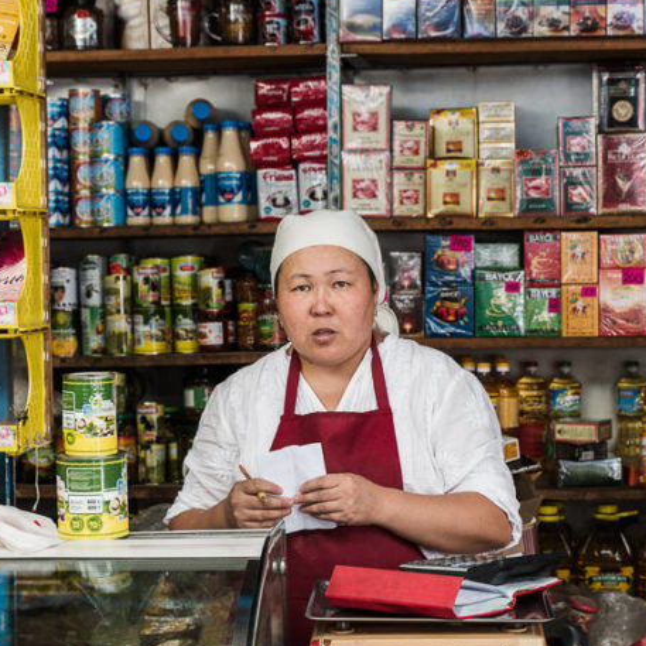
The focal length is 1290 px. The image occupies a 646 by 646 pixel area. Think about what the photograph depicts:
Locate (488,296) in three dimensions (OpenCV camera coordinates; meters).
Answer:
(0.52, -0.08, 4.08)

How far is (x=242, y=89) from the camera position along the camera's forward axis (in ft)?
14.9

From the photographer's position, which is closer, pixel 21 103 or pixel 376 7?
pixel 21 103

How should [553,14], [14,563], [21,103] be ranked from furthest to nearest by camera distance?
[553,14]
[21,103]
[14,563]

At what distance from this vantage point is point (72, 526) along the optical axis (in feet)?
6.16

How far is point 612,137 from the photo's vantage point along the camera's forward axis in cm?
402

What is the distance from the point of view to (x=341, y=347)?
2.61 meters

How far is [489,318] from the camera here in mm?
4073

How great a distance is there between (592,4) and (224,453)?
81.0 inches

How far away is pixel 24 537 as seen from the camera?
5.98 ft

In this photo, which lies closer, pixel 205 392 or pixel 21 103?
pixel 21 103

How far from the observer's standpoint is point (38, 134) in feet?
8.44

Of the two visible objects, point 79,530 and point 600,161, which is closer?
point 79,530

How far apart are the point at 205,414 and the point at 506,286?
156 cm

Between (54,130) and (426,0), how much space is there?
1.25 m

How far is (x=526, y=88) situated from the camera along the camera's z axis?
4.41m

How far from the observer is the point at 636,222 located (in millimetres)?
3986

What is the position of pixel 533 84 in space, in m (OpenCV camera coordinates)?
(0.72, -0.81, 4.41)

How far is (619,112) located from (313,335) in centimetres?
185

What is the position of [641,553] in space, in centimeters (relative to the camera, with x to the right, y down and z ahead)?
(105, 76, 418)

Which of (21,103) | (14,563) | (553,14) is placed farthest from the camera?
(553,14)

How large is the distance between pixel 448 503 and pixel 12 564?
95 cm

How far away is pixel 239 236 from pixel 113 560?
9.20 feet
